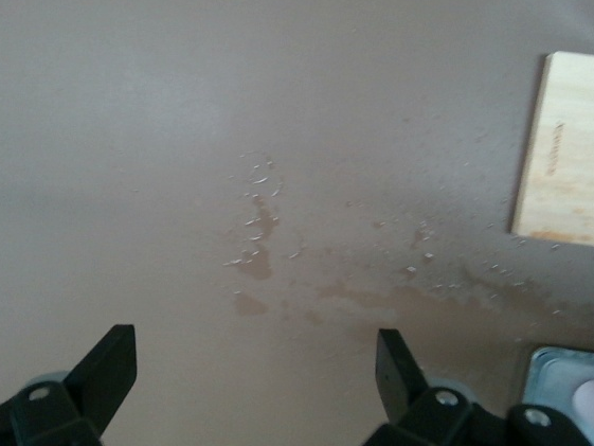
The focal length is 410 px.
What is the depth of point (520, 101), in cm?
53.8
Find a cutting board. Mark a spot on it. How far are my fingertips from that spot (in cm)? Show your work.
Where the fingertips would meet: at (257, 351), depth ≈ 16.4 cm
Cutting board: at (568, 201), depth ≈ 53.5 cm
Forward = object depth - fingertip depth = 53.5 - 16.4 = 37.1 cm
Right of the fingertips ≈ 38.5 cm
Down from the fingertips ≈ -5.5 cm
Straight-line distance = √(forward² + right² + down²) = √(37.1² + 38.5² + (-5.5)²) = 53.7 cm
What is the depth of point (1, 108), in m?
0.563
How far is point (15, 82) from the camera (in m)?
0.558
